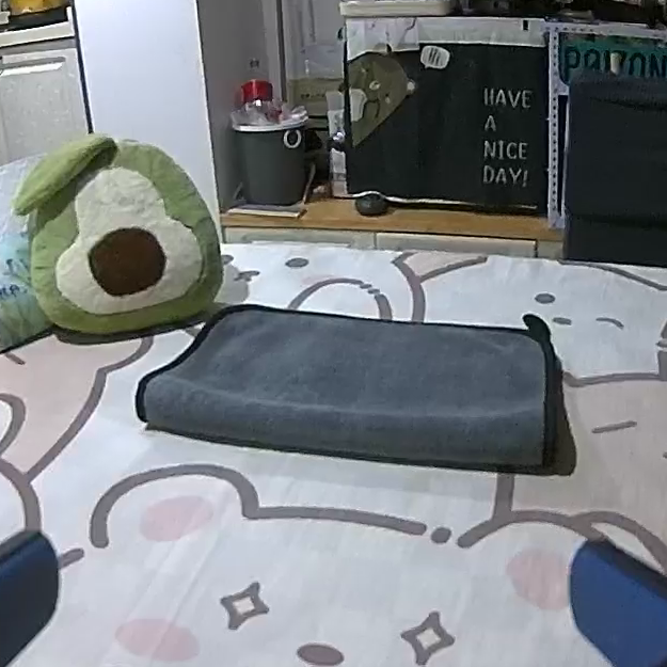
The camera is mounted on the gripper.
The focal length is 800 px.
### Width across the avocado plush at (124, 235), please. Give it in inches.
6.6 in

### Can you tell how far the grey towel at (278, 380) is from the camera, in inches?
23.7 in

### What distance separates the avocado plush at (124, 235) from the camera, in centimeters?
68.6 cm

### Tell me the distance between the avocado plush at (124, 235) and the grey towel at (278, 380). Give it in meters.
0.208 m

